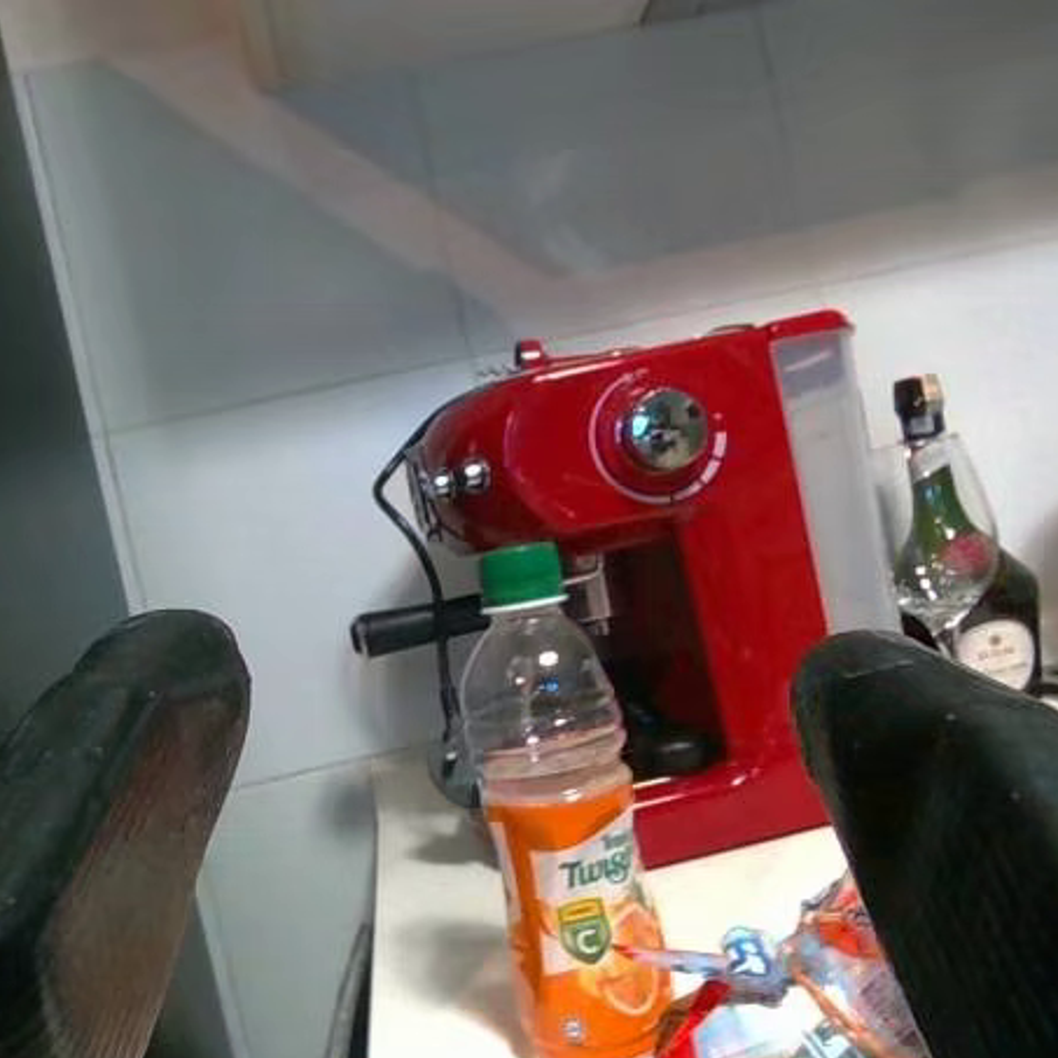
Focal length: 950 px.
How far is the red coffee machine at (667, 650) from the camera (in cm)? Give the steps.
True size ≈ 27.0 cm
Endpoints: (618, 351), (701, 854)
Apparent size = √((701 - 618)² + (854 - 351)²) = 510 px
Distance = focal length × true size / apparent size = 950 × 27.0 / 510 = 50.3 cm
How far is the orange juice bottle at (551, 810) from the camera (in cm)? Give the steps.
True size ≈ 5.0 cm
Endpoints: (489, 823), (631, 795)
Apparent size = √((631 - 489)² + (823 - 795)²) = 145 px
Distance = focal length × true size / apparent size = 950 × 5.0 / 145 = 32.8 cm
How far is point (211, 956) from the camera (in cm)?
70.6
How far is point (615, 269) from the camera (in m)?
0.756
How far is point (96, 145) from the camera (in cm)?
70.5
